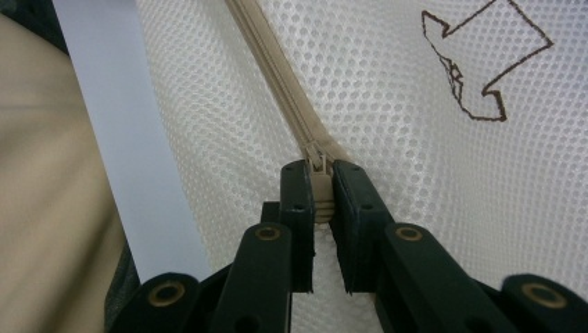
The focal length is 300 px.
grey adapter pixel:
can't see any grey adapter
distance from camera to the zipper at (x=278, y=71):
3.9 inches
